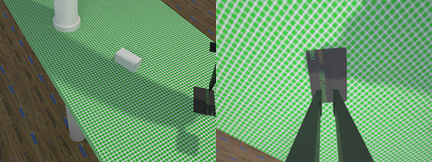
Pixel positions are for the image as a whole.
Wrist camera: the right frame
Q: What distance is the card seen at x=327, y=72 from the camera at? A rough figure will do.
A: About 0.20 metres
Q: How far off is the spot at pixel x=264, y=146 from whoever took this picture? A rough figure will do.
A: About 0.27 metres
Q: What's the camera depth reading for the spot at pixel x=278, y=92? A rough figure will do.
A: About 0.22 metres
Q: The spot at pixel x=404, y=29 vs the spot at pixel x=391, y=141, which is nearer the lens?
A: The spot at pixel x=404, y=29
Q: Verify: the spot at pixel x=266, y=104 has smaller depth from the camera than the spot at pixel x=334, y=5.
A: No
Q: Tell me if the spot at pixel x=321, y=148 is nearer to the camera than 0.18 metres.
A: No
